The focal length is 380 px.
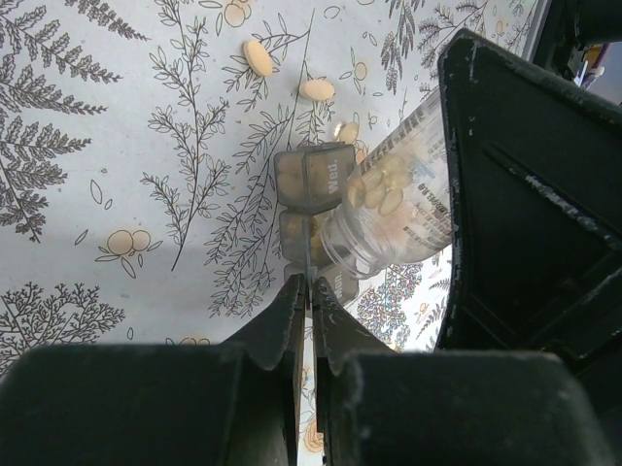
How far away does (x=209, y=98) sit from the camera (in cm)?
16.0

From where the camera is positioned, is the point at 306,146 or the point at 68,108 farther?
the point at 306,146

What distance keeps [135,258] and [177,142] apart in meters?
0.051

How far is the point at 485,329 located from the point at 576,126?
60 millimetres

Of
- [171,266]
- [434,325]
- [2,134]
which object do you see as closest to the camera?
[2,134]

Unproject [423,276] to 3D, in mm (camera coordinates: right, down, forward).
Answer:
(87, 31, 296)

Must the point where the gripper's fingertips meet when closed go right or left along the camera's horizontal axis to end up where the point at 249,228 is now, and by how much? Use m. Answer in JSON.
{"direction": "left", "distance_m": 0.029}

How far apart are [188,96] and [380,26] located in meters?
0.120

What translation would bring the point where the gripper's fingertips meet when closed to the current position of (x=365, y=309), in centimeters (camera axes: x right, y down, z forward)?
(3.9, 3.1, 11.1)

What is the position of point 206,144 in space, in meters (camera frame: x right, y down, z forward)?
(-0.046, -0.040, 0.164)

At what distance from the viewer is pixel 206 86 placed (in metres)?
0.158

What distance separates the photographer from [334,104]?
20.2 cm

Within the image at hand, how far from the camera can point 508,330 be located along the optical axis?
0.108m

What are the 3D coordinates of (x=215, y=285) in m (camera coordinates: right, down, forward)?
(-0.047, 0.024, 0.183)

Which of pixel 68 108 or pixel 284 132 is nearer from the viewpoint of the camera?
pixel 68 108

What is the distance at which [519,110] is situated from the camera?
10.6 cm

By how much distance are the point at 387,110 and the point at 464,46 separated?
11.5 centimetres

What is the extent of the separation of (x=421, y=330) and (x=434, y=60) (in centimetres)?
20.4

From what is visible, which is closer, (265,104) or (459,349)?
(459,349)

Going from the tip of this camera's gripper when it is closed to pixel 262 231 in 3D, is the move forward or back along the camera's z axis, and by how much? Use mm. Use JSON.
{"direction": "forward", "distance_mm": 44}

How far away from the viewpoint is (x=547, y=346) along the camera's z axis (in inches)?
3.78

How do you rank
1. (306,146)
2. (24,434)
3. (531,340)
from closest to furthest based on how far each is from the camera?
(24,434), (531,340), (306,146)

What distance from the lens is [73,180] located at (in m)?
0.136

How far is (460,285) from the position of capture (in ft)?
0.372

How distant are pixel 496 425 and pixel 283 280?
18.1 cm

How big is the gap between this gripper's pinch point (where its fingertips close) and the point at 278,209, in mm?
59

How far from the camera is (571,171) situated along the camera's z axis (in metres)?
0.098
